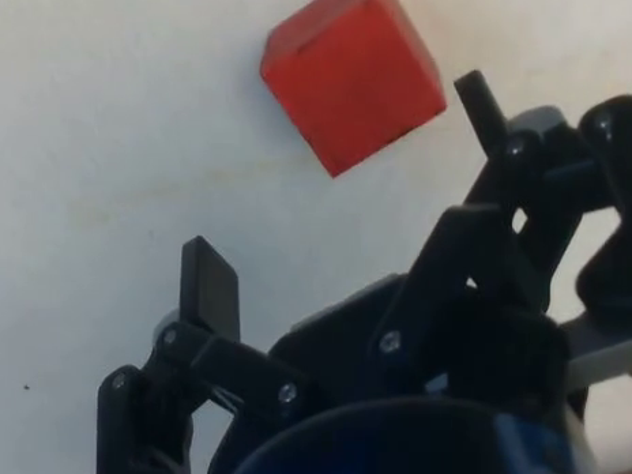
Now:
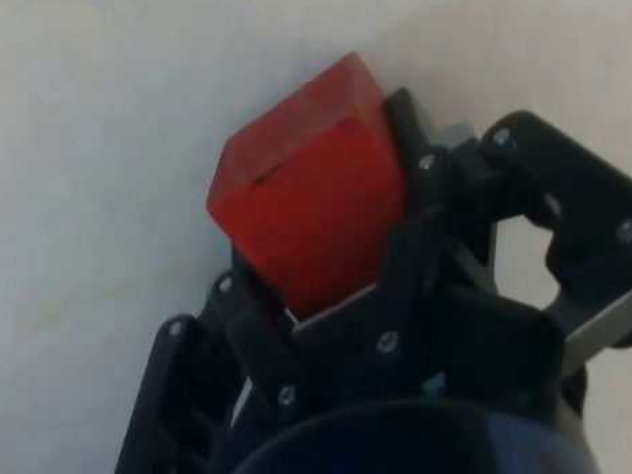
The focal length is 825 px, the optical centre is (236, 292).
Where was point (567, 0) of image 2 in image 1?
out of view
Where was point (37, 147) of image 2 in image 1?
[110, 48]
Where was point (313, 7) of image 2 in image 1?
out of view
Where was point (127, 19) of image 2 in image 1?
out of view
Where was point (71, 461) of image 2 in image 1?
[100, 357]
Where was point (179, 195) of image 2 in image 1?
[232, 98]
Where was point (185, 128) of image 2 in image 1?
[245, 35]
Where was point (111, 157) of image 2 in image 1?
[175, 60]
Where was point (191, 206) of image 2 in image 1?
[241, 109]
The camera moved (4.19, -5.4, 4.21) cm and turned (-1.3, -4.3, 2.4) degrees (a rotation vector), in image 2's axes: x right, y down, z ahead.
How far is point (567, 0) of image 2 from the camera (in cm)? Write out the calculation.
In image 1: out of view, so can't triangulate
Depth ≈ 24.5 cm
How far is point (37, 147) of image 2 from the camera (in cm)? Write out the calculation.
In image 1: (110, 48)
Lens distortion: small
Without the rotation = (110, 48) rotated by (1.3, 4.3, -2.4) degrees = (162, 34)
Disparity in x = 162 - 37 = 125 px
Pixels from centre = 162 - 236 = -74 px
Depth = (focal length · move right - pixels from centre · move ahead) / disparity = (825 · 4.19 - (-74) · 4.21) / 125 = (3456.75 - (-311.54)) / 125 = 3768.29 / 125 = 30.1 cm
